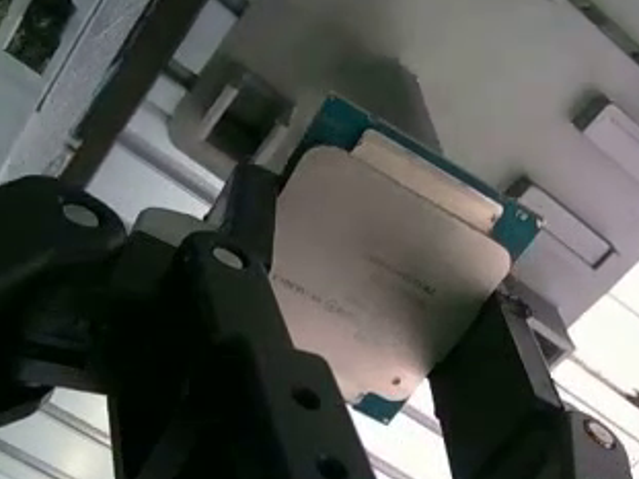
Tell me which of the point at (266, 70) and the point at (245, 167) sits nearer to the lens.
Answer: The point at (245, 167)
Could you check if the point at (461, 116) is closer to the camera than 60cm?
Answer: Yes
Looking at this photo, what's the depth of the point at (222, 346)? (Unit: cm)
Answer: 8.9cm
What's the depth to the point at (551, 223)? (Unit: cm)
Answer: 37.5cm
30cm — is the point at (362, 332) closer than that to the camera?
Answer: Yes
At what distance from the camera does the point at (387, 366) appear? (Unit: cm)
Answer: 15.1cm
